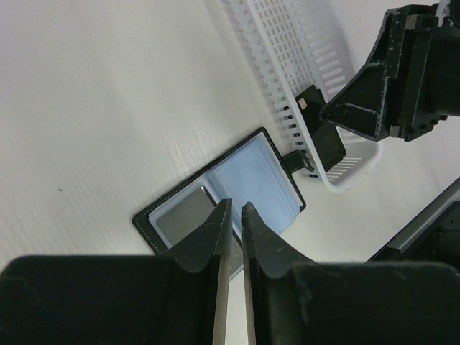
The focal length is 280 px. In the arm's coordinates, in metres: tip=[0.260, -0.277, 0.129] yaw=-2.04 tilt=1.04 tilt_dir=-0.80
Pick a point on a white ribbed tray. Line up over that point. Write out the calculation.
White ribbed tray: pixel (292, 36)
Spot straight below the gripper: (178, 204)
Offset right in the image ~ 0.126 m
Offset up in the image ~ 0.185 m
Image right, in the arm's axes = (cos(yaw), sin(yaw)) = (cos(-2.04), sin(-2.04)) = (-0.452, -0.892)
Image up, in the arm's axes = (-sin(yaw), cos(yaw)) = (0.892, -0.452)
Move = offset right * image right + offset up * image up = 0.126 * (-0.452, -0.892) + 0.185 * (0.892, -0.452) = (0.108, -0.196) m
Goal = tip + move = (0.260, -0.277) + (0.108, -0.196) = (0.368, -0.473) m
Distance to move = sqrt(0.108**2 + (-0.196)**2) = 0.224 m
Lined up before the move (within 0.02 m)? 0.224 >= 0.02, so no
